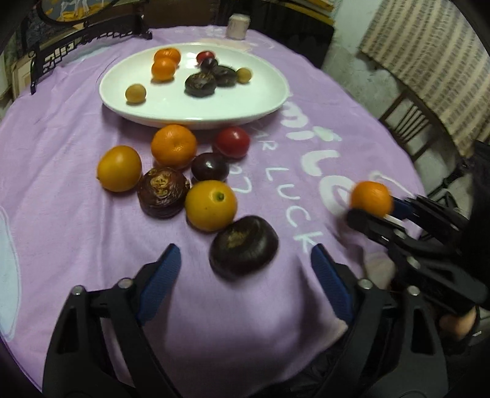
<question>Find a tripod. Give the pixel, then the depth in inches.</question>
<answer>no tripod in view</answer>
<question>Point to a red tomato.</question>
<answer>(231,142)</answer>
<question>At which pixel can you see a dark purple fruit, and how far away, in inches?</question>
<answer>(244,246), 4.1 in</answer>
